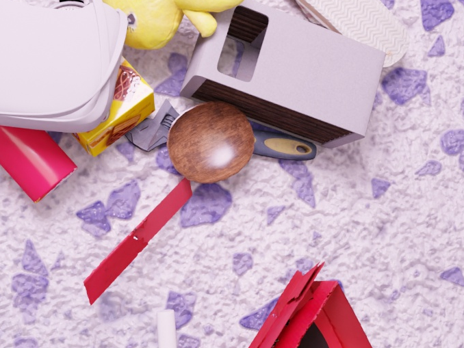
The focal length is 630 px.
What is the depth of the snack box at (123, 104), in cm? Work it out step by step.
Endpoints: (143, 78), (92, 155)
True span ≈ 11.7 cm
Span in the image = √((143 − 92)² + (155 − 78)²) = 92 px
Distance = focal length × true span / span in the image = 630 × 11.7 / 92 = 80.1 cm
